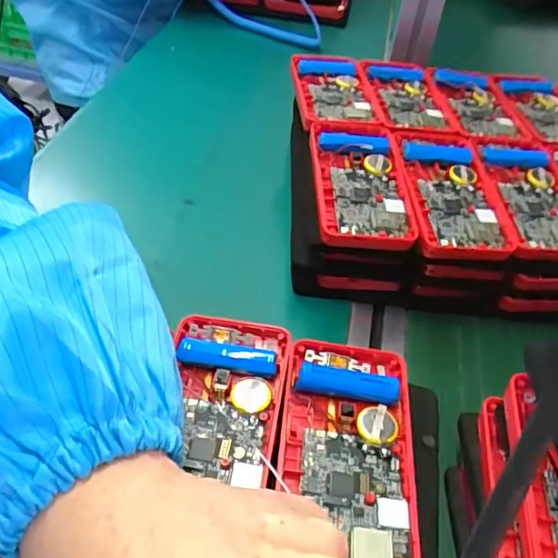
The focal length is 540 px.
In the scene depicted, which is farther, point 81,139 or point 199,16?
point 81,139

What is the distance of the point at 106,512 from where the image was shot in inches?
6.10

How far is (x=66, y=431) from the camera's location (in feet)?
0.54

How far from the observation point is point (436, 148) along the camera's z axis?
15.78 inches

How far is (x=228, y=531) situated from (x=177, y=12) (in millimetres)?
774

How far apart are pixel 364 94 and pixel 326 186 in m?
0.13

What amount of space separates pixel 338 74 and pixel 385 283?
211mm

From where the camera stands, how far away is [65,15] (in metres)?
0.88

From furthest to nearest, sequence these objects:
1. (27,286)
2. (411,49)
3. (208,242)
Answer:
(208,242) > (411,49) > (27,286)

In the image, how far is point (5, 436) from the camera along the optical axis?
0.518 feet

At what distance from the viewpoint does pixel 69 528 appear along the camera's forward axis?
0.502 feet

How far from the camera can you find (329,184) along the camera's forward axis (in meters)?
0.38

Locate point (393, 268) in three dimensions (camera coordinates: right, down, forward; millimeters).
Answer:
(78, -7, 371)

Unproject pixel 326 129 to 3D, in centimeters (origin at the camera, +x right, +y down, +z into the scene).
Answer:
(3.5, -11.1, 40.4)

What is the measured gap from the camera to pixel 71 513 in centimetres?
15.6

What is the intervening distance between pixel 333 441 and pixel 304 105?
0.27 metres

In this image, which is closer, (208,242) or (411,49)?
(411,49)

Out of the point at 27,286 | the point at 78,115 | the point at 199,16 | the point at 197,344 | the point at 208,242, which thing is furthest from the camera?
the point at 208,242

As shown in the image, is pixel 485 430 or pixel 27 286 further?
pixel 485 430

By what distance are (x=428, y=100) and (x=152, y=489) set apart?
40.8cm

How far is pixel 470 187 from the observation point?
1.262 ft

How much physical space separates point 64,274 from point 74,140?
0.99 meters

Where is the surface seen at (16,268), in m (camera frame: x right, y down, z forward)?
(-0.085, -0.003, 0.175)
